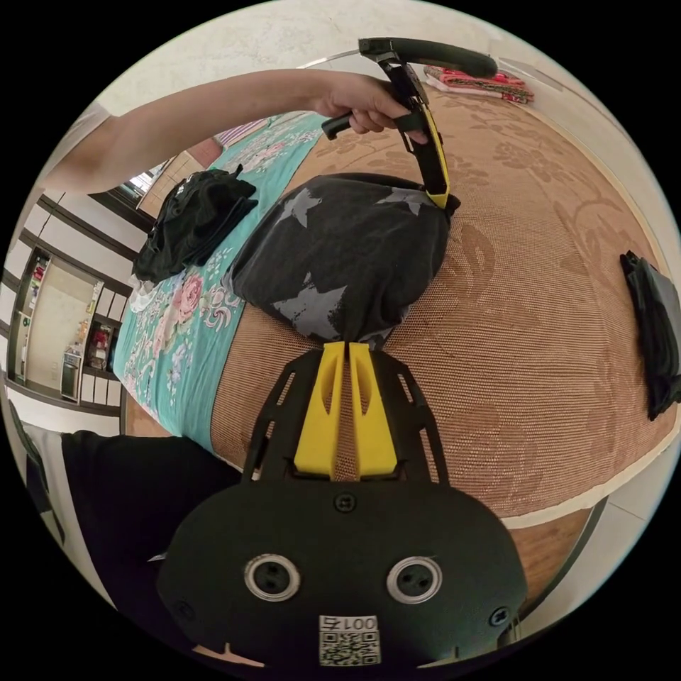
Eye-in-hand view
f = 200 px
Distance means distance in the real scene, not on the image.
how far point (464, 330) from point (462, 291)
1.8 inches
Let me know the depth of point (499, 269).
7.3 inches
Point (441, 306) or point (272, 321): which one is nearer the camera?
point (441, 306)
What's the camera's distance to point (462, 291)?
7.7 inches
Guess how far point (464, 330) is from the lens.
7.3 inches
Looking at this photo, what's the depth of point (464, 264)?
7.9 inches
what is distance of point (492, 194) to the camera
8.2 inches
